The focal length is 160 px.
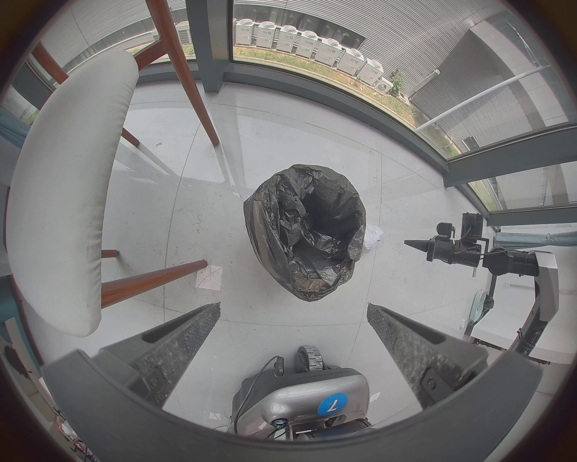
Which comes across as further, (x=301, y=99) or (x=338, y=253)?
(x=301, y=99)

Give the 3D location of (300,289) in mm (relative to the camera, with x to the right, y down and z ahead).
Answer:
(25, 106, 272)

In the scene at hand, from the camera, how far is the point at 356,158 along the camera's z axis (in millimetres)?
603

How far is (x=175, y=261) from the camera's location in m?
0.45

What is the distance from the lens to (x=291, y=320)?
530 mm

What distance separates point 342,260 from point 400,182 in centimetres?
65.9

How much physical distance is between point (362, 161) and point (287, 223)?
21.80 inches

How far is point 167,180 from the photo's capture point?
1.459 ft

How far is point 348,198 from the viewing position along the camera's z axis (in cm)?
28.8

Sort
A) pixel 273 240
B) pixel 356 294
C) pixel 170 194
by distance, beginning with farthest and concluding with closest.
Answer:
pixel 356 294, pixel 170 194, pixel 273 240

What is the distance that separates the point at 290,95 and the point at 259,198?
0.60 meters

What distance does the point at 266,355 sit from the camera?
50.5cm

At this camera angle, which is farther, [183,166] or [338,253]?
[183,166]

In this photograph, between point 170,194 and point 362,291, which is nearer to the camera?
point 170,194

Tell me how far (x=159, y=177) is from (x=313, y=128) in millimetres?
616

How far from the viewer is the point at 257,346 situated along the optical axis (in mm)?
500

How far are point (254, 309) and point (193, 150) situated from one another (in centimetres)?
60.1

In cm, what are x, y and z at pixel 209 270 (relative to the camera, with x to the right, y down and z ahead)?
(-25.6, 13.1, 47.4)

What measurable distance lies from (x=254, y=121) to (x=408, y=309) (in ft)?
3.85

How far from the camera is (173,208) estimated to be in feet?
1.48

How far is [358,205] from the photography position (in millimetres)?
285

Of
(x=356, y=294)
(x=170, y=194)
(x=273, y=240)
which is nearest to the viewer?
(x=273, y=240)

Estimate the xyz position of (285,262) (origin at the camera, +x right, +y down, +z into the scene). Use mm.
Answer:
(-2, 53, 260)
